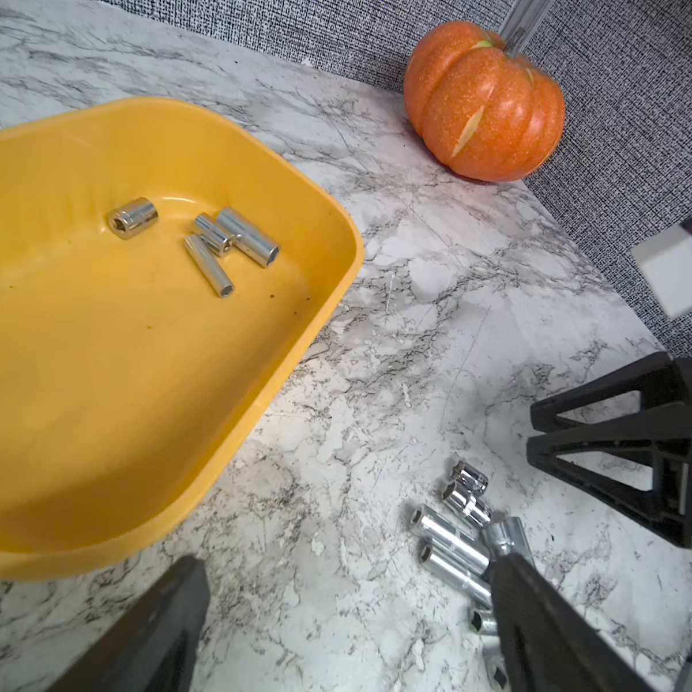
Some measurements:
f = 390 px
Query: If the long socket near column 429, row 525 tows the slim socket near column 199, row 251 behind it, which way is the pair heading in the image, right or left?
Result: Right.
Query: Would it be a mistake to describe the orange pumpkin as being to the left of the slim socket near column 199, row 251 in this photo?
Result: Yes.
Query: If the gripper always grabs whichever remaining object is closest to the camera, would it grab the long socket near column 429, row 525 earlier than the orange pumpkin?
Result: Yes.
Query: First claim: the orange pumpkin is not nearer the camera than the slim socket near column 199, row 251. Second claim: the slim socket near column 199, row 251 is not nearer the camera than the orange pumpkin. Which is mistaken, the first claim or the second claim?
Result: The second claim.
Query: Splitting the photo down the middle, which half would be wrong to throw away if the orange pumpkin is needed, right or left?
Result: Right.
